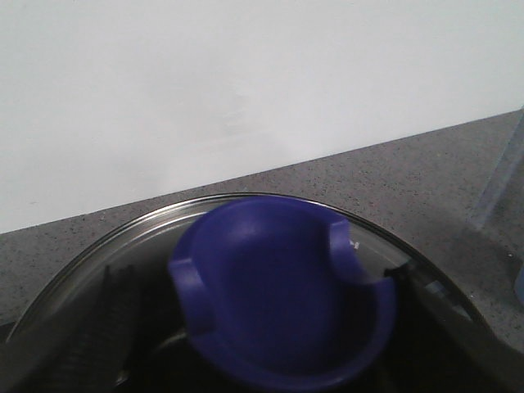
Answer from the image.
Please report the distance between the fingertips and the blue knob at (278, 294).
0.7 cm

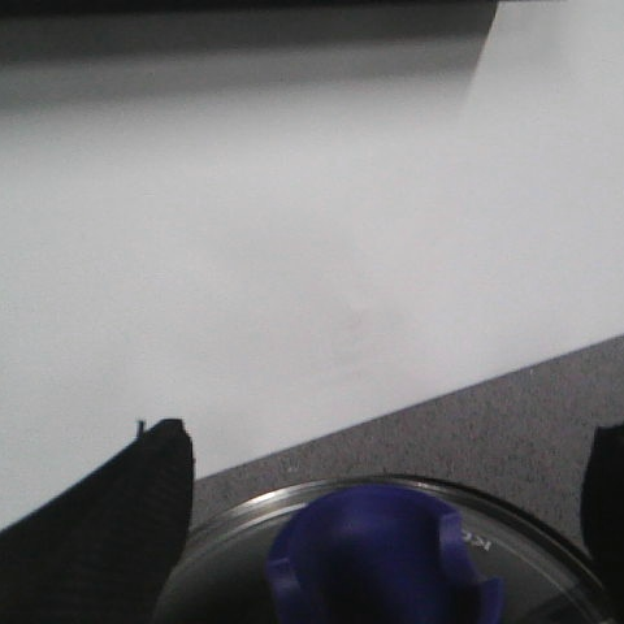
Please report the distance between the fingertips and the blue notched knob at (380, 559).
7.5 cm

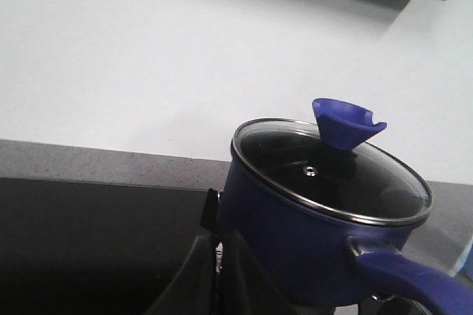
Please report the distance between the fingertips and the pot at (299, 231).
16.8 cm

